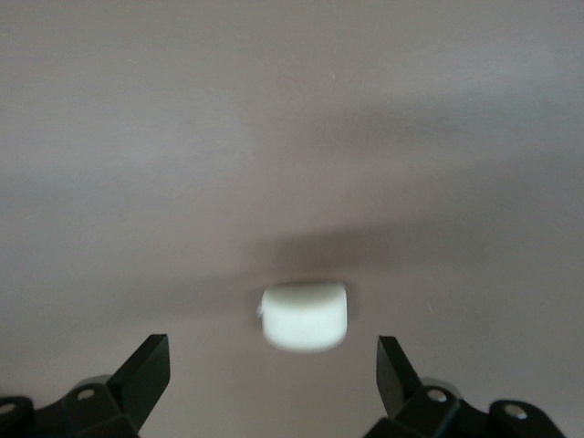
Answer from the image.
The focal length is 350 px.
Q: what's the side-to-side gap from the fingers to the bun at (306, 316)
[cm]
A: right 1.8
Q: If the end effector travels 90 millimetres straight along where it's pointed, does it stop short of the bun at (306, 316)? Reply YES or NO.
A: NO
